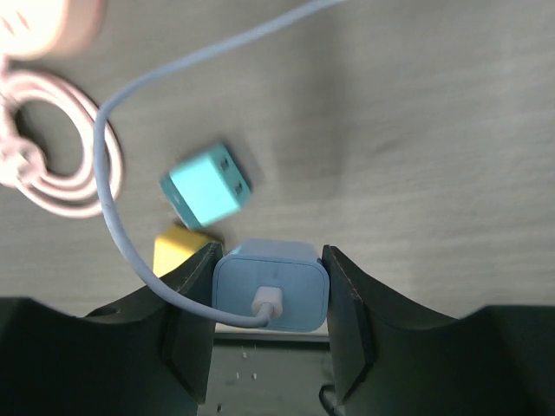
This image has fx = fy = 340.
gripper aperture needed for the teal square plug? Roughly is fine. Write numbers in words.

Forty-nine millimetres.

So how far away from us is the teal square plug in this picture? Roughly is fine. Write numbers in words.

Two hundred thirteen millimetres.

